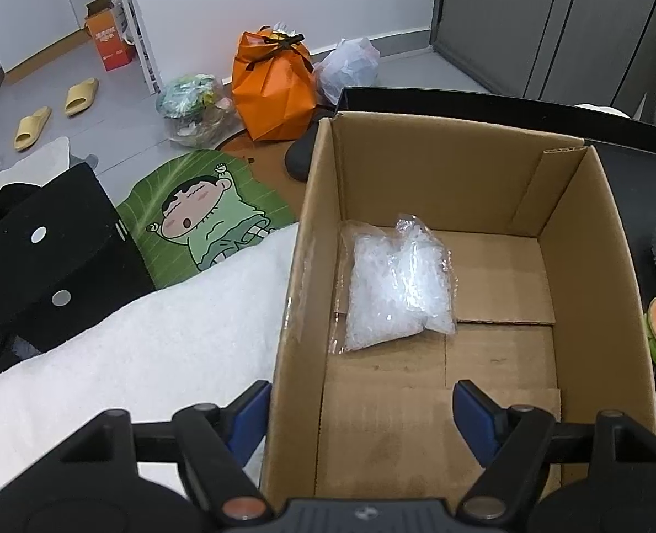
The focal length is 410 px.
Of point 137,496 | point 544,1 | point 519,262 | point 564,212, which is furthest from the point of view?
point 544,1

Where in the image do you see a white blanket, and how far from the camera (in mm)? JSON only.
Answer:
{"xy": [121, 352], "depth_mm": 251}

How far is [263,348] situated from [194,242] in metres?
0.686

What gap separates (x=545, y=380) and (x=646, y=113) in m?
0.399

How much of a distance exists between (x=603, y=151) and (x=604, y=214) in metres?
0.196

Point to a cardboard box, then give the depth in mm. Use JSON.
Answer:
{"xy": [606, 230], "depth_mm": 173}

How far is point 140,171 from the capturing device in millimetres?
1026

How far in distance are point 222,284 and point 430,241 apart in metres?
0.141

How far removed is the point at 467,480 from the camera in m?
0.189

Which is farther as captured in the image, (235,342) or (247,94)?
(247,94)

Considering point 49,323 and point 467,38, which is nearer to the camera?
point 49,323

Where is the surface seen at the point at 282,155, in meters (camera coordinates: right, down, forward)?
(-0.116, -0.278, 1.006)

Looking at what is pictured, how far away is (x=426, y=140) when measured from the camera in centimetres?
21.3

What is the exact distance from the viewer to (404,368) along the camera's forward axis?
229 mm

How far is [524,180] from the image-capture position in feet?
0.728

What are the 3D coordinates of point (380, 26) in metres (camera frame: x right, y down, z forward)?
(0.155, -0.793, 1.182)

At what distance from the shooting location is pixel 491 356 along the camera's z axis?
0.228 meters

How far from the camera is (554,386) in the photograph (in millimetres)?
213

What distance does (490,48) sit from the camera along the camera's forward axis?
108.2 centimetres

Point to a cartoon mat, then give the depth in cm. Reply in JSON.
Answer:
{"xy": [199, 214], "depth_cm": 91.9}
